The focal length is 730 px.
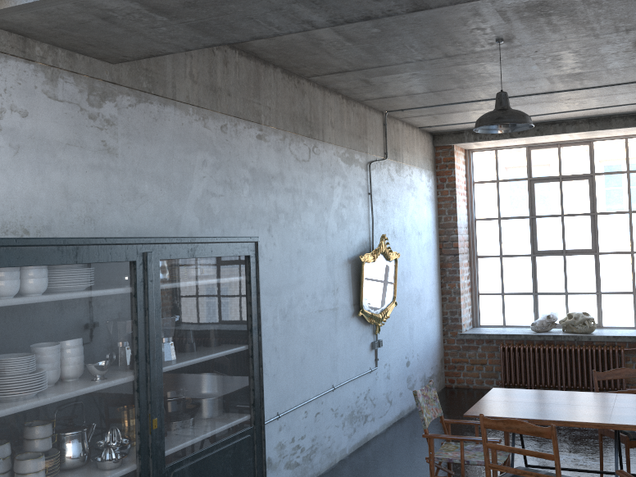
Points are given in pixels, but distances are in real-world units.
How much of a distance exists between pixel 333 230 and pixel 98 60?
142 inches

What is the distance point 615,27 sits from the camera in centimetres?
579

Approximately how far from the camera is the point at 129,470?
3832 mm

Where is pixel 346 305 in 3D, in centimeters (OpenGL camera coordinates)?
(31, -72, -786)

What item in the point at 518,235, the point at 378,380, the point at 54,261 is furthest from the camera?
the point at 518,235

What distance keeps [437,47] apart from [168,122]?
249 cm

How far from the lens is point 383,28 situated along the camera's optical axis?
563 centimetres

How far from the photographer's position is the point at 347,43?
6006mm

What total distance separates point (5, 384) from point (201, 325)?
145cm

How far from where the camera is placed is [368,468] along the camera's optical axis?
23.8 ft

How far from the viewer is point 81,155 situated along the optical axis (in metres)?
4.37

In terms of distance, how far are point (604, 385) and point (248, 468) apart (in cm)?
697

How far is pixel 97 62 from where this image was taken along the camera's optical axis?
14.9ft

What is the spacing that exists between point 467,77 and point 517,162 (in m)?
4.36

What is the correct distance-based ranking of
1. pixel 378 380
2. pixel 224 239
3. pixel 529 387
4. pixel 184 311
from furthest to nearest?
pixel 529 387
pixel 378 380
pixel 224 239
pixel 184 311

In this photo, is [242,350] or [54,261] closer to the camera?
[54,261]

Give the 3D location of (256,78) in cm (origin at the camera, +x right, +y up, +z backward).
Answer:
(-53, 139, -630)

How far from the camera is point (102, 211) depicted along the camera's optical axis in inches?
178

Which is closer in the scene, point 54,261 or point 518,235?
point 54,261

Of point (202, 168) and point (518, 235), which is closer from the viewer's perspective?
point (202, 168)

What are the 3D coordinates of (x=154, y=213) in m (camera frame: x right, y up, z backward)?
(-1.11, 0.17, -4.98)

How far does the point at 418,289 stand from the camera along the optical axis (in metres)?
10.2

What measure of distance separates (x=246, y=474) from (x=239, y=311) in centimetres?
106
